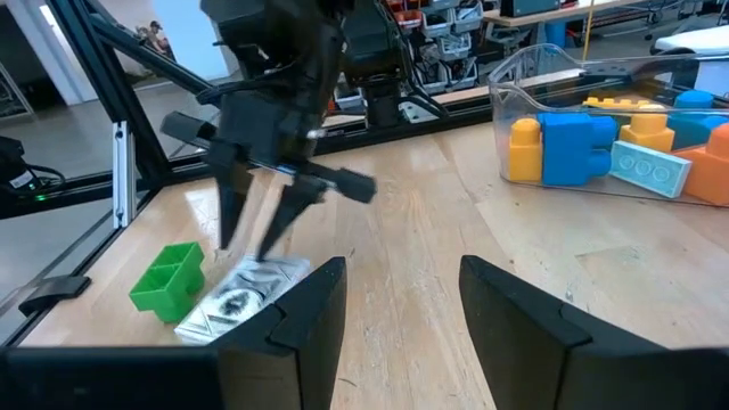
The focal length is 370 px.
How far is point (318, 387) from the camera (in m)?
0.071
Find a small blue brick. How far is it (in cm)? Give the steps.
Location: (654, 170)
Edge pixels: (641, 187), (653, 150)
Span in the image = √((653 − 641)² + (187 − 150)²) = 39 px
True span ≈ 3.4 cm
Distance from the camera = focal length × true span ÷ span in the image = 370 × 3.4 ÷ 39 = 32.3 cm
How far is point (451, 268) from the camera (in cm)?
29.3
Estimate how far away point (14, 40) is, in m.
4.122
